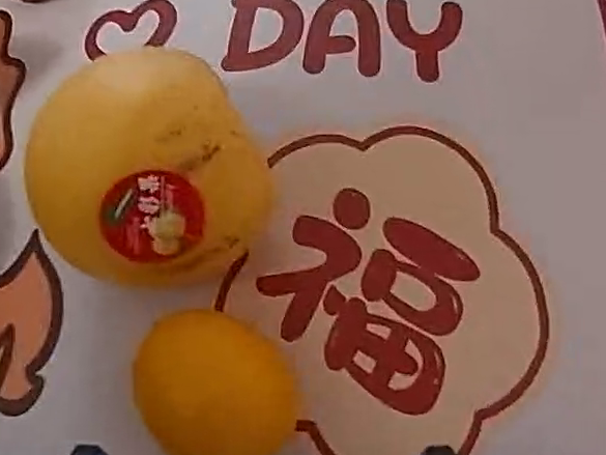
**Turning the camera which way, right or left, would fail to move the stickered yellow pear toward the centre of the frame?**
Right

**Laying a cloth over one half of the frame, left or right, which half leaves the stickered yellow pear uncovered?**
Right

